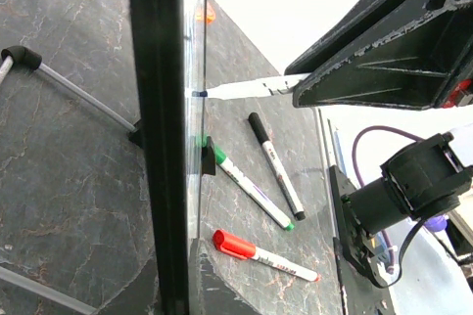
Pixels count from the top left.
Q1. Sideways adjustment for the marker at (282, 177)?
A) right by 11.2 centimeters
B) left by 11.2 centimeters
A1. A

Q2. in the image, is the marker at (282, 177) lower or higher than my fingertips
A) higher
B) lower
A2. A

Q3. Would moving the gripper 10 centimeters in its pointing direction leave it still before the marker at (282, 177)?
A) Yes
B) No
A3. A

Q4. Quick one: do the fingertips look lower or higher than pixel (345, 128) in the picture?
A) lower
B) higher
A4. A

